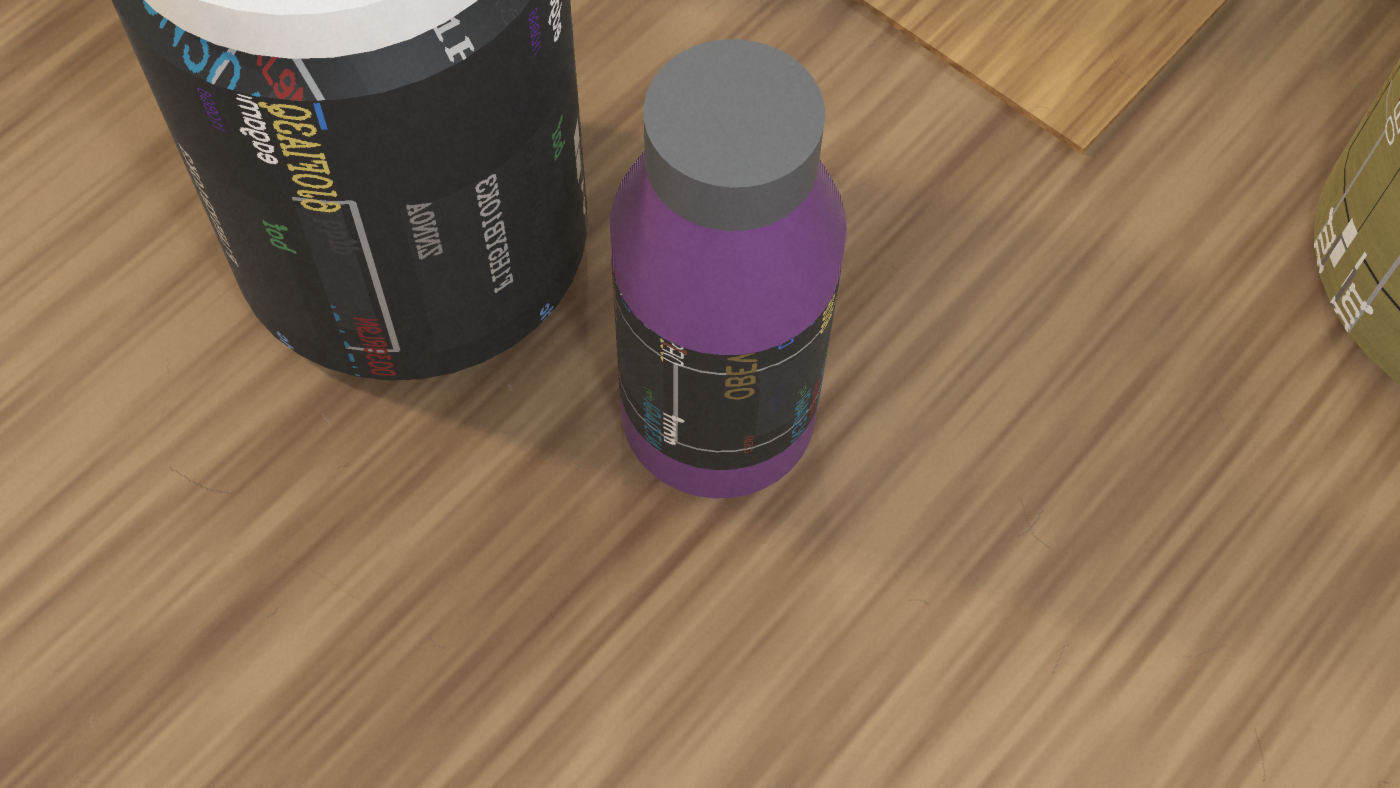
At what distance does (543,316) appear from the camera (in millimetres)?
379

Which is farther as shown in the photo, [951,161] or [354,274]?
[951,161]

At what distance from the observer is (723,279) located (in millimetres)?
293

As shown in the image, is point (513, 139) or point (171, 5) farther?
point (513, 139)

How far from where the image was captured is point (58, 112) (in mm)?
412

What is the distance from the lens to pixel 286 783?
33.8 centimetres

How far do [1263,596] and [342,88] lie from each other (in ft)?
0.71

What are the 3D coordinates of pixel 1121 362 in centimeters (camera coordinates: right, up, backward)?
(9.5, 0.7, -38.4)

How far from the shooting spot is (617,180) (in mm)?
405

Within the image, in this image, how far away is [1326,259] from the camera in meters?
0.38

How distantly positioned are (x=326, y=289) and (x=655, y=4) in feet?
0.44

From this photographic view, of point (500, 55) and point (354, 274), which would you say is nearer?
point (500, 55)

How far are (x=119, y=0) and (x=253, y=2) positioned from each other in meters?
0.04

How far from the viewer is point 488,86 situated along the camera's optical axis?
298mm

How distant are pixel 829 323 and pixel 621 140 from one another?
0.11 meters

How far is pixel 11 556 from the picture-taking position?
14.15 inches

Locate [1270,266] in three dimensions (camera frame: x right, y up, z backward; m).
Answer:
(0.133, 0.030, -0.397)

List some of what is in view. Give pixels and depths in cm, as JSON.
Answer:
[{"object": "bottle", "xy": [725, 270], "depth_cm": 29.2}]
